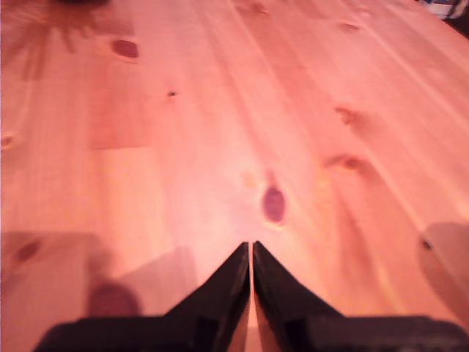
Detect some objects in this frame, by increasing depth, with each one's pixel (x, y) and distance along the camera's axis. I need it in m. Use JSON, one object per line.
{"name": "dark round object", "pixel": [108, 299], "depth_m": 0.187}
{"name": "dark round object", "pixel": [27, 251], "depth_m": 0.198}
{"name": "dark round object", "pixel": [273, 200], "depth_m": 0.253}
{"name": "dark round object", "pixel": [126, 48], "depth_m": 0.364}

